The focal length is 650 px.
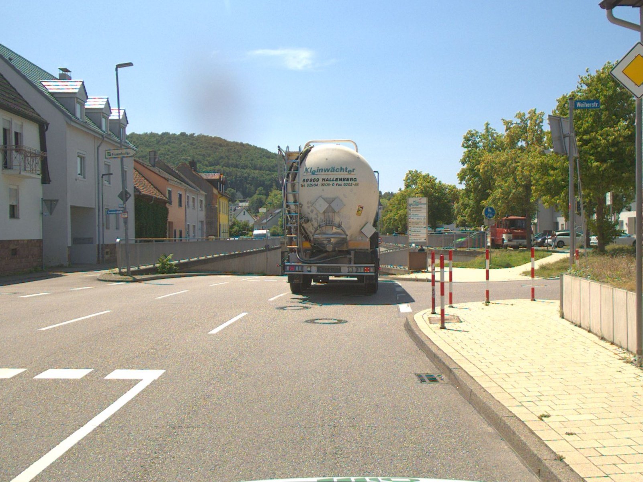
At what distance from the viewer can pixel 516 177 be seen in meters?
42.3

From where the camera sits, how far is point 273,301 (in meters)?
16.0

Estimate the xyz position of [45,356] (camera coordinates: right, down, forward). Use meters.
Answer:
(-3.49, 1.40, 8.27)

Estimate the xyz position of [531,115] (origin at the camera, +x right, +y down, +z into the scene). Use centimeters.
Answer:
(1434, -821, 4404)

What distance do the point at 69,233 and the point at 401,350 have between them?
30567 mm

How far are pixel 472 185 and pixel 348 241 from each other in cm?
3538

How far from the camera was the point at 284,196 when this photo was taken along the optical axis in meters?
16.1

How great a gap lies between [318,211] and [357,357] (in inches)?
308

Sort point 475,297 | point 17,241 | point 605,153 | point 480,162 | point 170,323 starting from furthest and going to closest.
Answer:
point 480,162 → point 17,241 → point 605,153 → point 475,297 → point 170,323

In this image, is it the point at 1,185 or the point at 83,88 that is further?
the point at 83,88

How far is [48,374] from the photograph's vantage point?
7.17 m

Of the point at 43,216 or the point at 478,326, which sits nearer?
the point at 478,326

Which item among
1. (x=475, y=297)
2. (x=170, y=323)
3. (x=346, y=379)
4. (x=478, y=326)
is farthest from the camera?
(x=475, y=297)

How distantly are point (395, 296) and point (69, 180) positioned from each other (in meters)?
25.0

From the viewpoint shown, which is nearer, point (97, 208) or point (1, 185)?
point (1, 185)

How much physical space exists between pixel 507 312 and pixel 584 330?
250cm

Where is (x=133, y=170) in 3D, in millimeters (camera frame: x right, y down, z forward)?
(-14066, -4994, 48851)

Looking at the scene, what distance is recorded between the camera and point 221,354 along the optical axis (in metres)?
8.57

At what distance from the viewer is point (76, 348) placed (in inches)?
359

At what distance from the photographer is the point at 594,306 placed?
29.4ft

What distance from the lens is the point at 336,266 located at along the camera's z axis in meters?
15.9

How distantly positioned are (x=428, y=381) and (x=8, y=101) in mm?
26864

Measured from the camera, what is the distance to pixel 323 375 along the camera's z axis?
728cm
